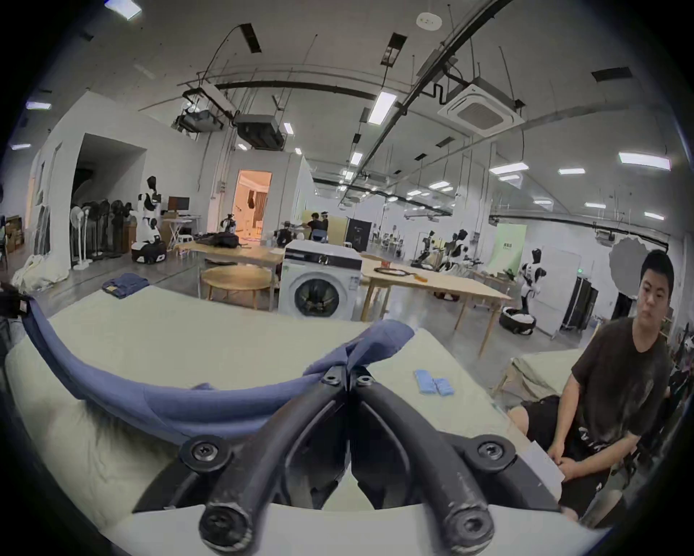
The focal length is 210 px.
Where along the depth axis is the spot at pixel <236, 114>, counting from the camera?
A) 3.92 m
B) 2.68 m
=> A
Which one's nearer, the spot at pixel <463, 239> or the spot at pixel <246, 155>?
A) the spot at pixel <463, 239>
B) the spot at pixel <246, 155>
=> A
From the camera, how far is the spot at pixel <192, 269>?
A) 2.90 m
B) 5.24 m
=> A
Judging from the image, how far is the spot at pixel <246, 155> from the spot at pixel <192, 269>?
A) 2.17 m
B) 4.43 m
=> B
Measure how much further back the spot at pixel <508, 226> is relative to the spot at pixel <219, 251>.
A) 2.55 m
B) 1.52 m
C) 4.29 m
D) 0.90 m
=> A
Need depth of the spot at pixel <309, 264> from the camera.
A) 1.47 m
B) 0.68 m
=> A
